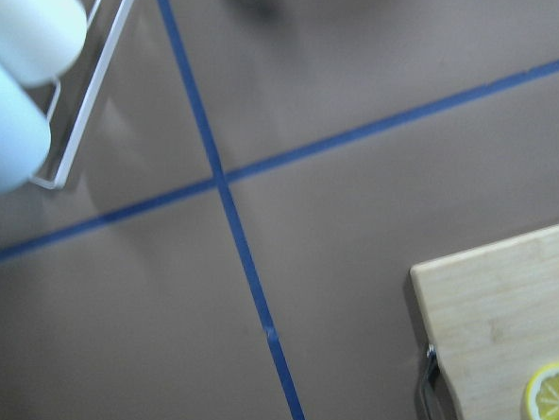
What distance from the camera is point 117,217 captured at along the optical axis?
377 mm

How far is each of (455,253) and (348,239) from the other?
0.089 m

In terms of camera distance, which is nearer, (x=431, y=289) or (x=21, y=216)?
(x=431, y=289)

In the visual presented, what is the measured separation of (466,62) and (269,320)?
271 millimetres

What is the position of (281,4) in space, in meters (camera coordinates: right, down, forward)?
(0.002, -0.174, 0.372)

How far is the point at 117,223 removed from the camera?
37.7 centimetres

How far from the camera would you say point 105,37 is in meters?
0.377

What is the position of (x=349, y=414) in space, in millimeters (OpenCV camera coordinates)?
(59, 172, 371)

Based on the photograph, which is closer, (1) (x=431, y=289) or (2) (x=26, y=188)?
(1) (x=431, y=289)

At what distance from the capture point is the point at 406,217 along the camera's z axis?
1.214ft

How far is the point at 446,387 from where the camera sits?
369mm

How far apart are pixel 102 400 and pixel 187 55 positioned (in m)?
0.306

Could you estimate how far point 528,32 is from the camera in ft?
1.203

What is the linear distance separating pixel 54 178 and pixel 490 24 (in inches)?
15.42

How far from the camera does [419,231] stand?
1.213 ft

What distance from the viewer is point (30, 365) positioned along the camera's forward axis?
1.242ft

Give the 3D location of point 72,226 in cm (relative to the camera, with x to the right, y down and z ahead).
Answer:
(-18.0, 1.4, 37.8)

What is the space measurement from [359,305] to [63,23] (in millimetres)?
301

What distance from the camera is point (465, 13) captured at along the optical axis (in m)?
0.368

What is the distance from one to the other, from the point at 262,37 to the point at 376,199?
0.167 meters
